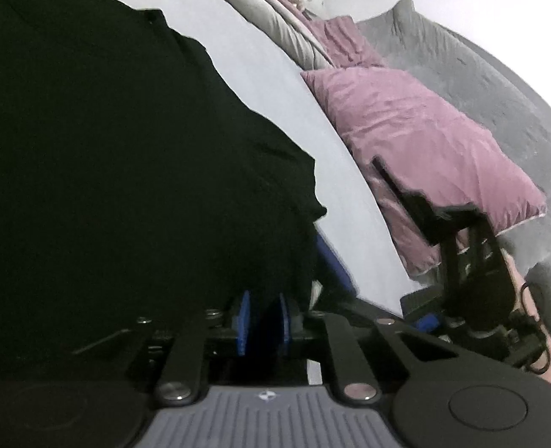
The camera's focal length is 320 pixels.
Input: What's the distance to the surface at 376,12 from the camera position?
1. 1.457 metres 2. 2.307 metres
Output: 1.
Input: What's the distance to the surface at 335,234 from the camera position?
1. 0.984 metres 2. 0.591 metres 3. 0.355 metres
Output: 3.
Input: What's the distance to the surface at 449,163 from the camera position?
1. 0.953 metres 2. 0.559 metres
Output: 2.
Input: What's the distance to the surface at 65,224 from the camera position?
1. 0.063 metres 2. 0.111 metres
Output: 2.
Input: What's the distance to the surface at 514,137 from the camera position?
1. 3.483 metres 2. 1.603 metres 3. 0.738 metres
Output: 3.
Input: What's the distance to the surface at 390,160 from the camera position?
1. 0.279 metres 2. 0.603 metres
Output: 2.
